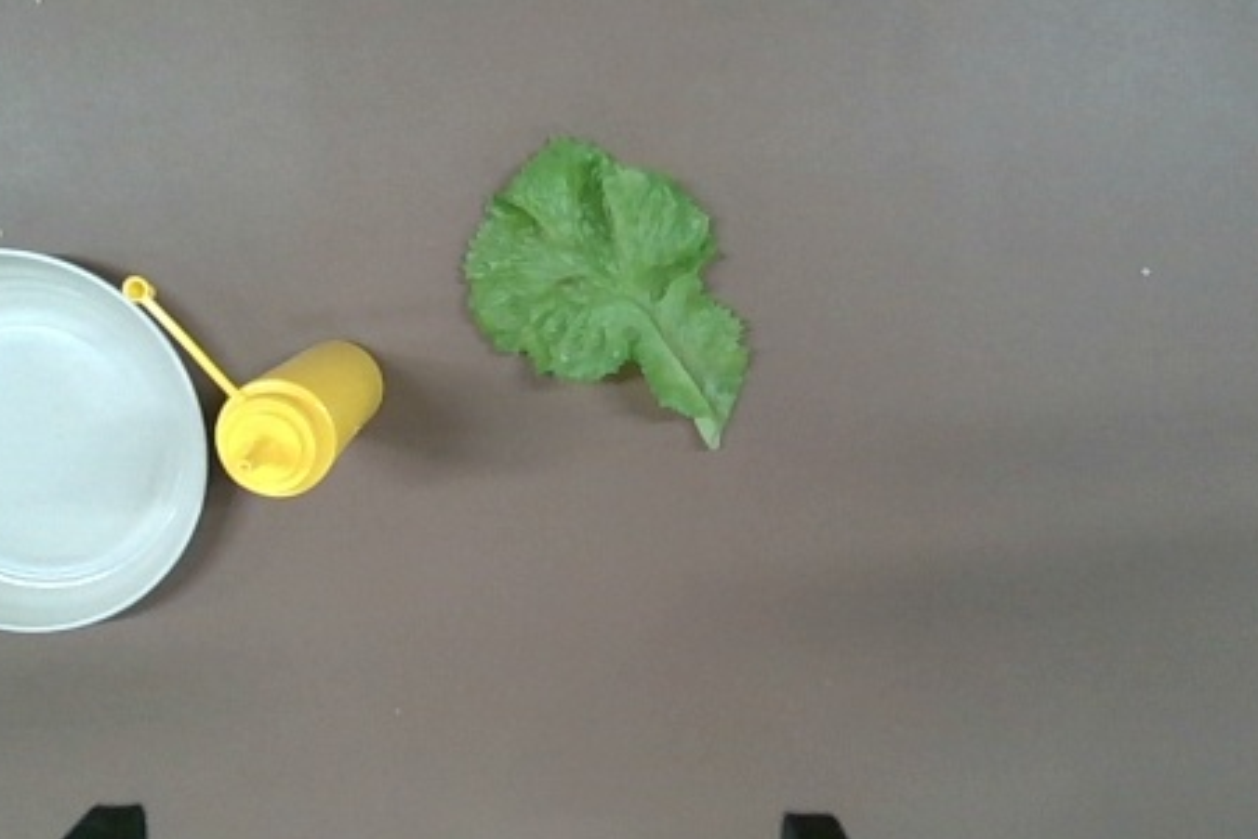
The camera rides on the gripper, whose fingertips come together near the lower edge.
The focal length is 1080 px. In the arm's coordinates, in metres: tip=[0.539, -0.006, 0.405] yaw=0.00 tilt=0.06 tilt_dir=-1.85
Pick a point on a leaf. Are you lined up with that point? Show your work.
Leaf: pixel (589, 252)
Going straight down, the gripper lands at: (528, 427)
Gap right in the picture ≈ 0.031 m
Gap up in the picture ≈ 0.089 m
Picture right, in the arm's axes = (cos(yaw), sin(yaw)) = (cos(0.00), sin(0.00)) = (1.000, 0.000)
Picture up, in the arm's axes = (-sin(yaw), cos(yaw)) = (0.000, 1.000)
Move = gap right × picture right + gap up × picture up = 0.031 × (1.000, 0.000) + 0.089 × (0.000, 1.000) = (0.031, 0.089) m
New position = tip + move = (0.539, -0.006) + (0.031, 0.089) = (0.570, 0.083) m
Distance to move = √(0.031² + 0.089²) = 0.094 m
Lined up (within 0.02 m)? 0.094 ≥ 0.02, so no
